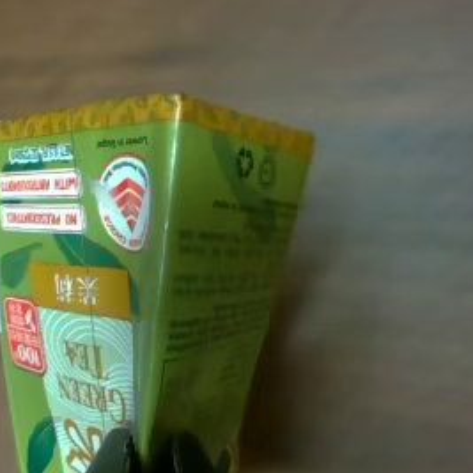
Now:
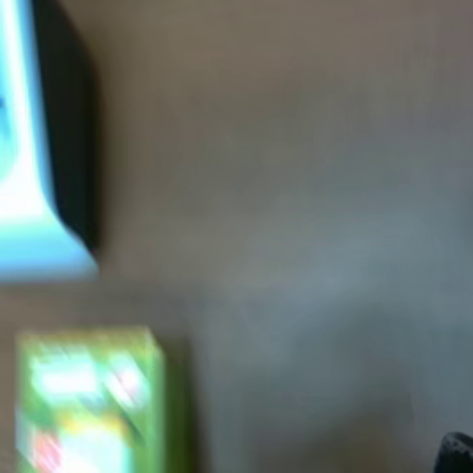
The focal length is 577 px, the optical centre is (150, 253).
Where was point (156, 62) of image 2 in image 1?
out of view
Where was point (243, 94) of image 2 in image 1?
out of view
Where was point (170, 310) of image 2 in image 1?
out of view
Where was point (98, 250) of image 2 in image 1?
out of view
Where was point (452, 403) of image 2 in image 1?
out of view
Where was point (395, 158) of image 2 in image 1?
out of view
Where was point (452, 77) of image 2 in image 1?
out of view
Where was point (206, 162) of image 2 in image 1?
out of view
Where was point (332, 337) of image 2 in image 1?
out of view
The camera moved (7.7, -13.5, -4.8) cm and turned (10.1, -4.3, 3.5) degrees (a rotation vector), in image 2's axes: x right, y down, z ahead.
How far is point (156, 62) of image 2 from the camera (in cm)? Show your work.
In image 1: out of view, so can't triangulate
Depth by eye: about 26.4 cm
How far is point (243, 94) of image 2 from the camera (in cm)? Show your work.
In image 1: out of view, so can't triangulate
Depth by eye: about 24.6 cm
